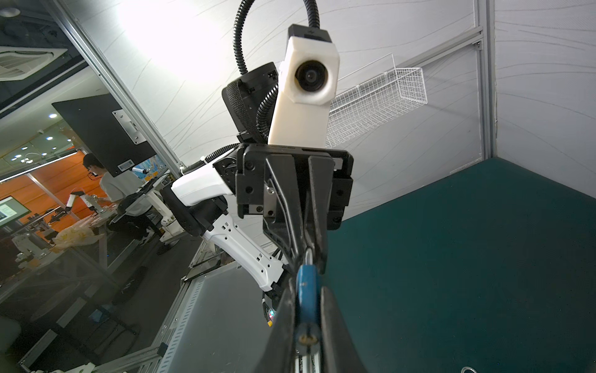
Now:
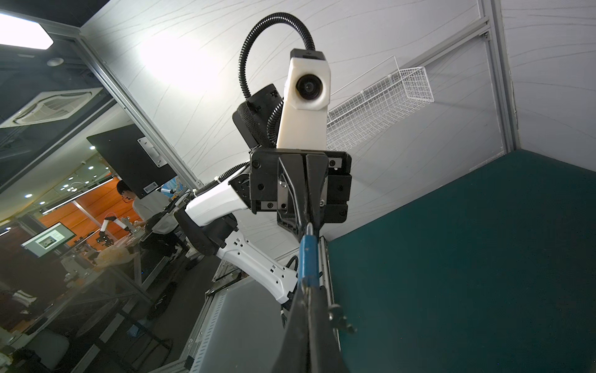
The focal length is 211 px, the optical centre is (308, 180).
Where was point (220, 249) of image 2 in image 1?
[207, 232]
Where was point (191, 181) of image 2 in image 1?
[173, 162]
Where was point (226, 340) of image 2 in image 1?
[203, 327]
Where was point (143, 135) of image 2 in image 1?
[120, 107]
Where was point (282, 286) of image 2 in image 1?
[267, 276]
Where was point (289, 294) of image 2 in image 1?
[273, 284]
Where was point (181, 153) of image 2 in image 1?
[163, 131]
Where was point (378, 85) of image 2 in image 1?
[374, 82]
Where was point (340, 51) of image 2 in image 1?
[340, 42]
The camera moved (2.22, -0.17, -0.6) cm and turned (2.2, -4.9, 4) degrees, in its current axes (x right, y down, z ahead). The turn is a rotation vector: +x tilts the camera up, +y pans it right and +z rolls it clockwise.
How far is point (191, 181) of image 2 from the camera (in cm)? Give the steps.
In image 1: (173, 162)
Lens distortion: small
Corrected for the turn = (173, 162) rotated by (-2.2, 4.9, -4) degrees = (197, 179)
Disparity in x = 197 - 191 = 6 px, too small to triangulate
Depth ~ 74.8 cm
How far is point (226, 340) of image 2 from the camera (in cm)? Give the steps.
In image 1: (203, 327)
Lens distortion: small, but non-square pixels can throw off triangulation
Depth ~ 68.0 cm
